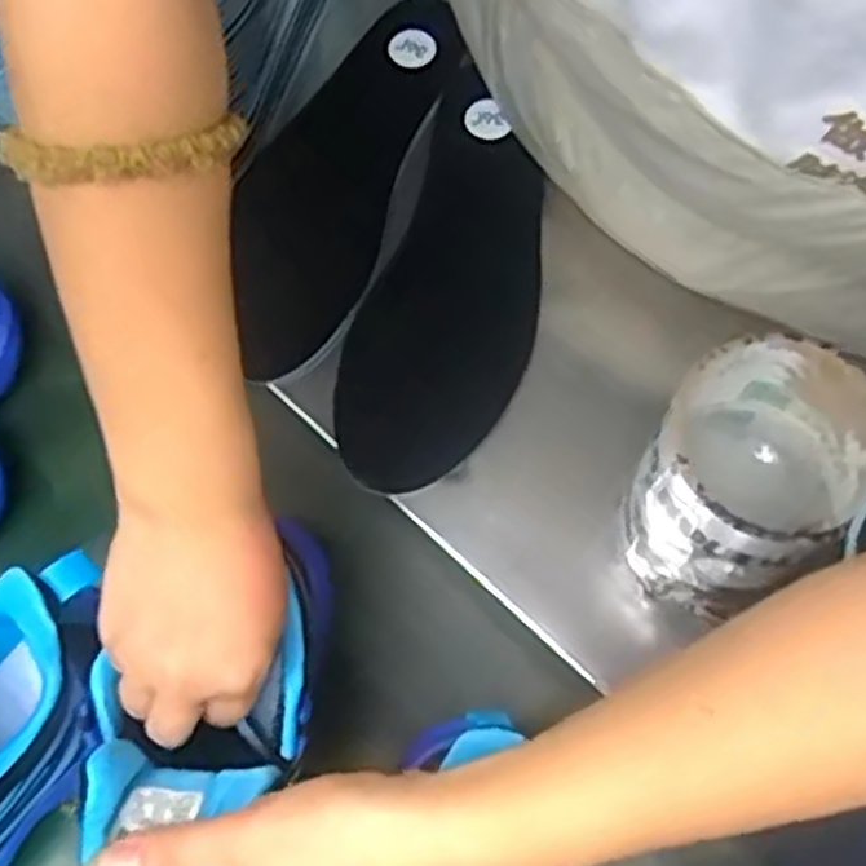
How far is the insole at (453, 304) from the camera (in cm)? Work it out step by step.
Opposite edges: (514, 133), (370, 489)
Physical size ≈ 20.1 cm
Size in the image = sqrt((514 - 370)^2 + (489 - 133)^2) = 384 px
Focal length ≈ 980 px
Distance from the camera = focal length * physical size / size in the image = 980 * 20.1 / 384 = 51.3 cm
